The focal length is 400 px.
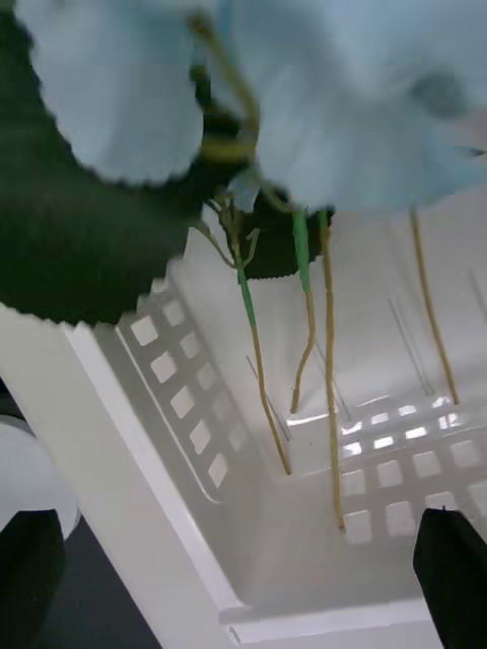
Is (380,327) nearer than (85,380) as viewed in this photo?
Yes

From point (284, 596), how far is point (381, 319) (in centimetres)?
17.9

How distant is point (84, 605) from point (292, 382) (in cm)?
38.7

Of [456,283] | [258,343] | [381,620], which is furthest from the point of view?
[258,343]

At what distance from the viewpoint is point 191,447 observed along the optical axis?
244 millimetres

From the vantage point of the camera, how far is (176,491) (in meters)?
0.22

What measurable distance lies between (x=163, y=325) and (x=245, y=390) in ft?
0.28

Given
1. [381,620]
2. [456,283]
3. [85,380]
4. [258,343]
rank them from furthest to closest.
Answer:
[85,380] > [258,343] > [456,283] > [381,620]

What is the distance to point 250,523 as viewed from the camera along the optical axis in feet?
0.88

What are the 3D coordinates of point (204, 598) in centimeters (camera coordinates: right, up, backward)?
(-3.6, -27.2, -39.0)

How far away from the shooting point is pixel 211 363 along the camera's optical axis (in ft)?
0.99

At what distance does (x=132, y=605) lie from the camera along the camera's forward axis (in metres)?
0.43

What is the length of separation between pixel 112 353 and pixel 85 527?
29.5cm

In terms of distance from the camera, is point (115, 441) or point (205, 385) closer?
point (205, 385)

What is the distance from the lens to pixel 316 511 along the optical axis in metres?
0.27

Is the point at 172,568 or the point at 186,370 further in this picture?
the point at 172,568

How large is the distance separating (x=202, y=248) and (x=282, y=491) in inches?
7.60

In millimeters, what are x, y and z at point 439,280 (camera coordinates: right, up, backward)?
(127, 29, -254)

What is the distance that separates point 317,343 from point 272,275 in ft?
0.20

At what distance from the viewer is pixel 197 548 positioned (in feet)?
0.75

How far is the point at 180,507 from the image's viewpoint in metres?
0.22

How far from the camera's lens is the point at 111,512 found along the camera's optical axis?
0.39m

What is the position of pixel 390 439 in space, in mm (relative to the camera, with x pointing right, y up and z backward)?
(108, -84, -288)
